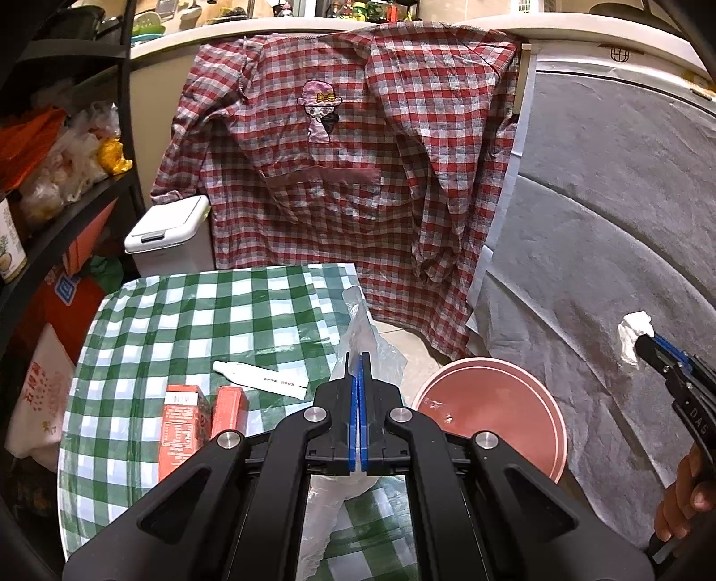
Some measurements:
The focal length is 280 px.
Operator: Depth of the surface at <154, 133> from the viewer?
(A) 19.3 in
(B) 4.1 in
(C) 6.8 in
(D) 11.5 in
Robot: A
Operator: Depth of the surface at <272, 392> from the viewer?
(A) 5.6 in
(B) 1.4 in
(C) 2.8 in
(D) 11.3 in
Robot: D
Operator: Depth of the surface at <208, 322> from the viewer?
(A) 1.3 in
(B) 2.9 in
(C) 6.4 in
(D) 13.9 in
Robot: D
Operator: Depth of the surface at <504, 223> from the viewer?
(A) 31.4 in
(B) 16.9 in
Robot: B
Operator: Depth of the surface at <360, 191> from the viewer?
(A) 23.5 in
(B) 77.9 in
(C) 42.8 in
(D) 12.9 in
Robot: A
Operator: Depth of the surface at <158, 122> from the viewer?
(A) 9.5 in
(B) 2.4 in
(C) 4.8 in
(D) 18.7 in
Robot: D
